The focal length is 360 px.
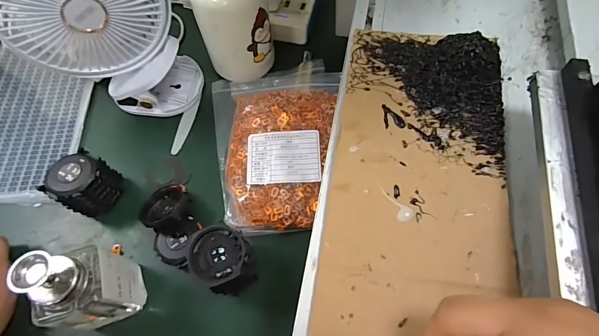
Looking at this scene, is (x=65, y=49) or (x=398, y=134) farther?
(x=65, y=49)

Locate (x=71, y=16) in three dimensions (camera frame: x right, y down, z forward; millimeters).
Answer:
(-209, -139, 341)

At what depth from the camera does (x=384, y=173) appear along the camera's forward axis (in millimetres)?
235

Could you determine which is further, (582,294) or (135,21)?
(135,21)

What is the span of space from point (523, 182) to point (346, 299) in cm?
14.4

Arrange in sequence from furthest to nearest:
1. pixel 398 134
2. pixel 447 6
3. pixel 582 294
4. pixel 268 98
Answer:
pixel 268 98 > pixel 447 6 > pixel 398 134 > pixel 582 294

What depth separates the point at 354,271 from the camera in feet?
0.693

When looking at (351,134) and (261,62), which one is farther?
(261,62)

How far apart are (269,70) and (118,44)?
0.172 m

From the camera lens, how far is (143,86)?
421 mm

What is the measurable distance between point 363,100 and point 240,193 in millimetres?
183

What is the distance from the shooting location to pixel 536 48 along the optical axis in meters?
0.282

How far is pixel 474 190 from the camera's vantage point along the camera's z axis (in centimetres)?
22.5

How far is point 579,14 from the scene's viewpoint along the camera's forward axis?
0.264 m

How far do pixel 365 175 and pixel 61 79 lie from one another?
1.433 feet

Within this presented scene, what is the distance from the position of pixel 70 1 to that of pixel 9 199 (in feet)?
0.754

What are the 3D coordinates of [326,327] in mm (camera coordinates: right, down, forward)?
(16, 90, 200)

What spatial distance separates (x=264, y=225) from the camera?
0.370 m

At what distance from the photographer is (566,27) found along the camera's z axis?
0.877 ft

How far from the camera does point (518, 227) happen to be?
0.719ft

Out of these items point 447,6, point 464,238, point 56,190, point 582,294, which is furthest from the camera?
point 56,190

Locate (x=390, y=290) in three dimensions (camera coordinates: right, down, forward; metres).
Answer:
(0.054, 0.072, 0.206)

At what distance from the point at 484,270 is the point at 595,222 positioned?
2.45 inches
